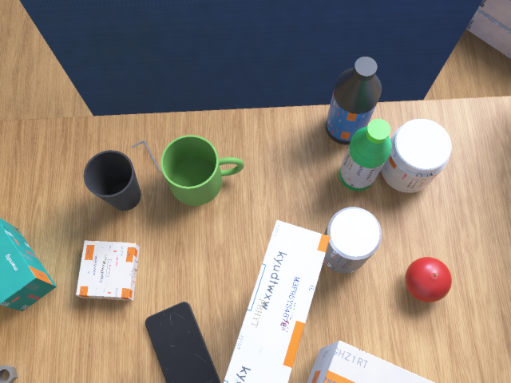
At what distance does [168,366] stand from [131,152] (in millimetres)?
344

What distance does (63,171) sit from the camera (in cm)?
88.4

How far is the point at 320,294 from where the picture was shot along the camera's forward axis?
0.818m

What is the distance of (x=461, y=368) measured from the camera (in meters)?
0.783

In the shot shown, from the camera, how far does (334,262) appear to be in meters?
0.776

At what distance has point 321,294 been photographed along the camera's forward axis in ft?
2.683

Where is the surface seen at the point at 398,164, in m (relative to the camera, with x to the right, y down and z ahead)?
(0.209, -0.039, 0.799)

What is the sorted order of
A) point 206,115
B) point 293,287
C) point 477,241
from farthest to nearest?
point 206,115 > point 477,241 > point 293,287

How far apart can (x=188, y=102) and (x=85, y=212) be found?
696mm

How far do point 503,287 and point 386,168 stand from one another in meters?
0.249

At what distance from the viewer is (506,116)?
910 millimetres

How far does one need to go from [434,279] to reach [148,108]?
997mm

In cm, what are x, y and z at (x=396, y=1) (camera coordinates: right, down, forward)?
(29.1, -39.4, 112.6)

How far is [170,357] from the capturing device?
782 millimetres

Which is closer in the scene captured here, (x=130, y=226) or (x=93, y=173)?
(x=93, y=173)

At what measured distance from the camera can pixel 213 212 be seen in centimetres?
86.0
